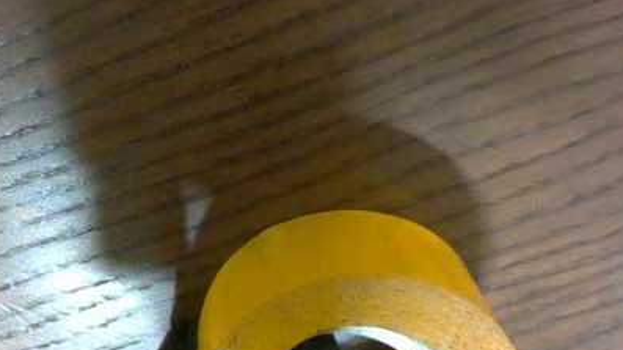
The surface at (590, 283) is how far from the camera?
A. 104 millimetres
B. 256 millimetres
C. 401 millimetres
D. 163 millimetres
A
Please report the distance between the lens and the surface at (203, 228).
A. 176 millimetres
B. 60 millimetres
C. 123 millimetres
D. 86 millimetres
D
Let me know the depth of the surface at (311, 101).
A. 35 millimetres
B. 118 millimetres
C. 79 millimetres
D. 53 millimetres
C
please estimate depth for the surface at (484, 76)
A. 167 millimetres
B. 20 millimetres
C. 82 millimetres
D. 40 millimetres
C
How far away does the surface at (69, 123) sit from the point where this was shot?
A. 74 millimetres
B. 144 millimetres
A
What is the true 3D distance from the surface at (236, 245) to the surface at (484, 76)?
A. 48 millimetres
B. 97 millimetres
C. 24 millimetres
A
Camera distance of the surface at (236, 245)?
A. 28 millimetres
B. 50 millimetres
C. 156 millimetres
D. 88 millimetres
D
